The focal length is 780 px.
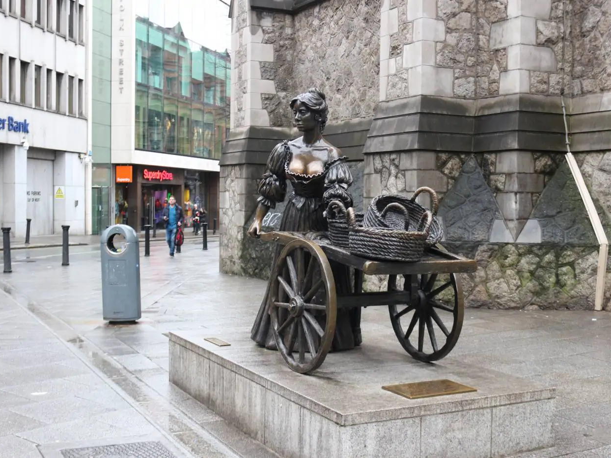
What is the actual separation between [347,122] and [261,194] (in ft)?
23.3

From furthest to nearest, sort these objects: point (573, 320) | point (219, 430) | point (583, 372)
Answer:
point (573, 320), point (583, 372), point (219, 430)

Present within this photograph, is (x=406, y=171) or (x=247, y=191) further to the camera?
(x=247, y=191)

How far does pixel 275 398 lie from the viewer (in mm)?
4639

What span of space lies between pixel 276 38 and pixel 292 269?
1040cm

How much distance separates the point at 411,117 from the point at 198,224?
26672 mm

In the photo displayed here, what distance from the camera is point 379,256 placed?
460 centimetres

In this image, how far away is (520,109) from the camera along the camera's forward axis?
10011mm

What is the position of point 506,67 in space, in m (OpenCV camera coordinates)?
(2.67, -2.14, 10.29)

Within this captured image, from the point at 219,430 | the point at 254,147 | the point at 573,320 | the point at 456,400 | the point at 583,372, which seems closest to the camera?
the point at 456,400

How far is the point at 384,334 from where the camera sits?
21.8 feet

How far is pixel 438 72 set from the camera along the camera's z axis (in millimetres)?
10415

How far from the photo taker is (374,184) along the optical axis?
10.9m

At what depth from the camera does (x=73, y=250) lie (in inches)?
967

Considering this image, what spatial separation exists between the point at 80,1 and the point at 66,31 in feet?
7.02

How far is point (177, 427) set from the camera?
17.2ft

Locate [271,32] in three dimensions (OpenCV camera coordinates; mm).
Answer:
(-652, -3765, 14854)

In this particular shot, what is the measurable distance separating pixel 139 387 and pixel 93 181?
33.5 m

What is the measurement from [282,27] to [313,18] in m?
0.74

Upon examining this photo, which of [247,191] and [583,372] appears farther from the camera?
[247,191]

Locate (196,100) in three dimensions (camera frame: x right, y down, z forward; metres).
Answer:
(-6.38, -7.55, 45.62)

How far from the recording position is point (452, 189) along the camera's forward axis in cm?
1039
